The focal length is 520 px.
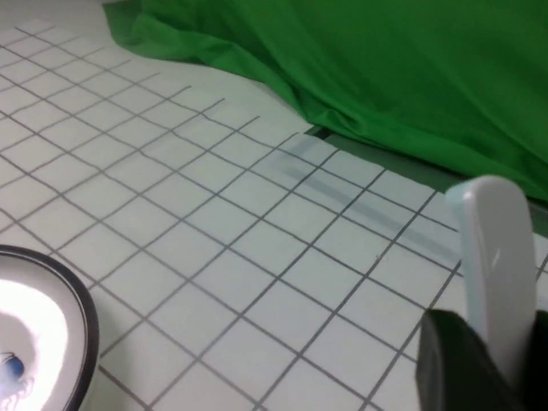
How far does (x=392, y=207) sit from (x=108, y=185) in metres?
0.23

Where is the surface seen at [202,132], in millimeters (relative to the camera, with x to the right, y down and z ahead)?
(-67, -69, 489)

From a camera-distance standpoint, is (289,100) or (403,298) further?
(289,100)

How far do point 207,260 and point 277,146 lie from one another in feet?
0.48

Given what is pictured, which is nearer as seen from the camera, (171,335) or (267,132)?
(171,335)

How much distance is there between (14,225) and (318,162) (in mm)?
245

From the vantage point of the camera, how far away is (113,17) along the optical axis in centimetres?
67.6

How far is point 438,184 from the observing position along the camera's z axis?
0.43 m

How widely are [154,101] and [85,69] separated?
106mm

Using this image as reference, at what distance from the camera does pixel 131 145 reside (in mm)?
475

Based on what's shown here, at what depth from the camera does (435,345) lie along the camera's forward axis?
3.63 inches

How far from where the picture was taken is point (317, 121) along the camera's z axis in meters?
0.49

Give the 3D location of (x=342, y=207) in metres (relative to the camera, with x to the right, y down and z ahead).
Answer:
(0.055, 0.002, 0.410)

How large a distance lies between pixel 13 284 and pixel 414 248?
0.28m

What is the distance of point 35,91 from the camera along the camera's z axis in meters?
0.55

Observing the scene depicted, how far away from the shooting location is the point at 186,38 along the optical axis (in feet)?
1.93

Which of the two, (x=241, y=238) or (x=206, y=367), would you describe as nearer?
(x=206, y=367)

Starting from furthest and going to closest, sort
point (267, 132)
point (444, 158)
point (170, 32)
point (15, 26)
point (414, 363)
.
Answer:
point (15, 26)
point (170, 32)
point (267, 132)
point (444, 158)
point (414, 363)

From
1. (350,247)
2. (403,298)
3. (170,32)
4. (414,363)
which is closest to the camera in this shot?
(414,363)

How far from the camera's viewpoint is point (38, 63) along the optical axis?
0.59m

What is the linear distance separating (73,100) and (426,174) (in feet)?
1.16

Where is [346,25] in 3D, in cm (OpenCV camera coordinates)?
(6.5, -16.0, 46.1)

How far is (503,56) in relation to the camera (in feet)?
1.25
